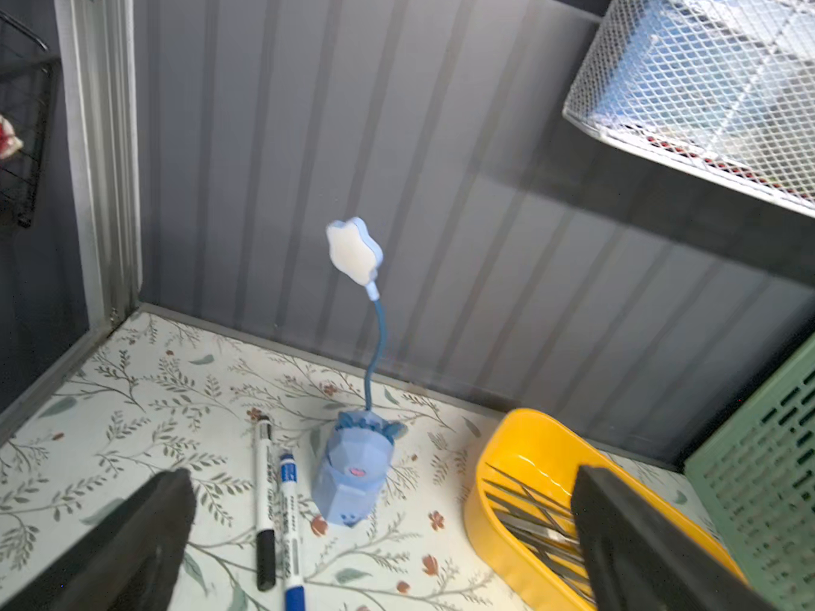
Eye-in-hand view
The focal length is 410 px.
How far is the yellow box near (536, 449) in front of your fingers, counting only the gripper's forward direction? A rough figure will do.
26 cm

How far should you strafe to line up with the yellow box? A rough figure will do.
right 18 cm

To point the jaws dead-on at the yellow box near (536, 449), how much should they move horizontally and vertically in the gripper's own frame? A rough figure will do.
right 18 cm; down 30 cm

